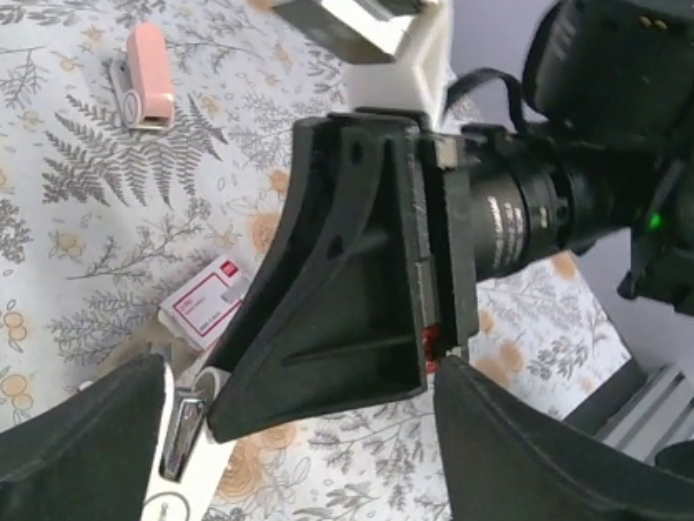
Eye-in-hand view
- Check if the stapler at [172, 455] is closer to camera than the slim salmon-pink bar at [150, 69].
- yes
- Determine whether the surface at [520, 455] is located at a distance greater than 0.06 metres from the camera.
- yes
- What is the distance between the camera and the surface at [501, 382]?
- 0.555 metres
